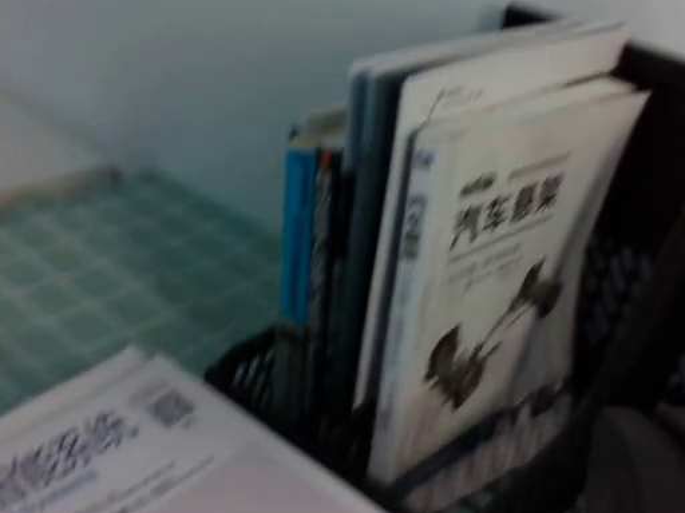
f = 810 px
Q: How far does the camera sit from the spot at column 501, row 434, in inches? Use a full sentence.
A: Seen from the camera, the spot at column 501, row 434 lies at a depth of 19.0 in.
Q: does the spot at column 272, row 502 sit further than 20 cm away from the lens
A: Yep.
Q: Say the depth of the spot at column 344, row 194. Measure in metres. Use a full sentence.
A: Along the camera's viewing axis, the spot at column 344, row 194 is 0.373 m out.
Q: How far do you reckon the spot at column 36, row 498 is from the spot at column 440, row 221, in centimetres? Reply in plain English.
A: Straight-line distance, the spot at column 36, row 498 to the spot at column 440, row 221: 23.1 cm.
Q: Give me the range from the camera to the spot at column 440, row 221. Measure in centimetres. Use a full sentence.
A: In camera coordinates, the spot at column 440, row 221 has a depth of 35.8 cm.
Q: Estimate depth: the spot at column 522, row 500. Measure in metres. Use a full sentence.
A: From the viewpoint of this photo, the spot at column 522, row 500 is 0.418 m away.
